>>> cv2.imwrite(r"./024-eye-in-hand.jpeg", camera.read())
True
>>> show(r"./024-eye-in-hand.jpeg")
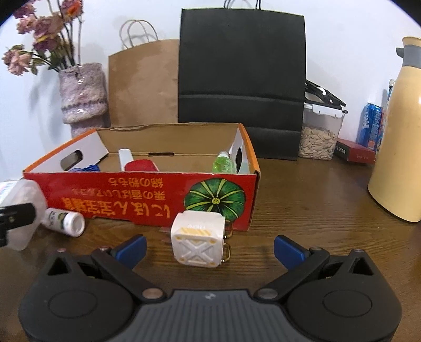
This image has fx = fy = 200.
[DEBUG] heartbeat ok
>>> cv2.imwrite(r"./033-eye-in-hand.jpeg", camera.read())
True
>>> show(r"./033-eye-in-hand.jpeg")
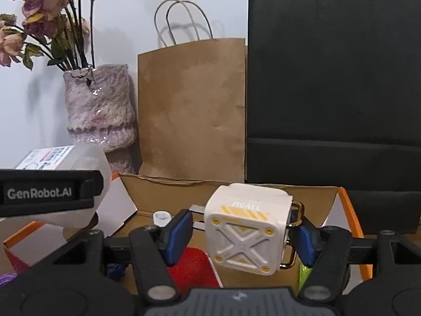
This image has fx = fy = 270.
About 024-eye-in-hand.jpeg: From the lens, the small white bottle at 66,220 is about 7 inches away.
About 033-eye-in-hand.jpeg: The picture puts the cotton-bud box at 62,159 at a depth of 7 inches.
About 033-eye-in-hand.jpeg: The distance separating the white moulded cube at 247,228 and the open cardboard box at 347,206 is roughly 8 inches.
